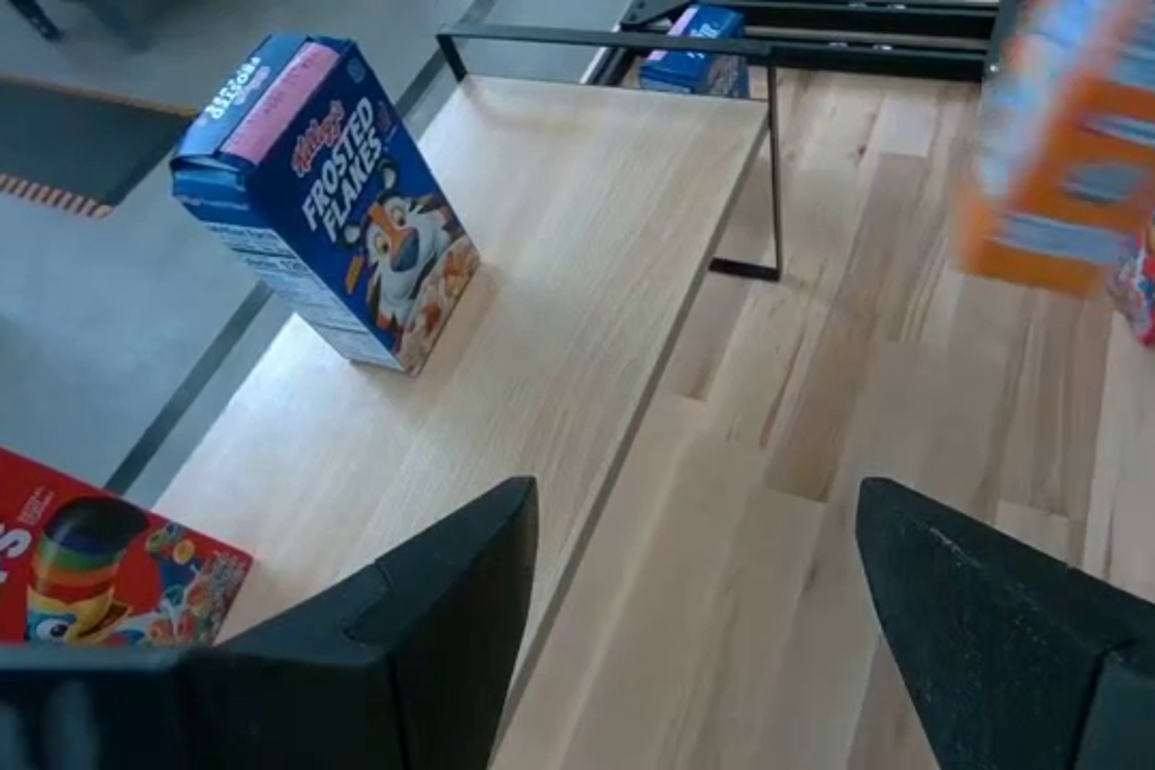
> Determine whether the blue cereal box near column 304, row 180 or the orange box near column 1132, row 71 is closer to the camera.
orange box
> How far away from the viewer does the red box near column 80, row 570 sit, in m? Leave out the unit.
0.218
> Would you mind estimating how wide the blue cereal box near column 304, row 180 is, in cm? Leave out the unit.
8.0
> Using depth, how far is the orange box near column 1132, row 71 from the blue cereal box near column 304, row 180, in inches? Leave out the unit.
9.8
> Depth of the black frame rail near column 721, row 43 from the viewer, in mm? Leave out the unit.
398
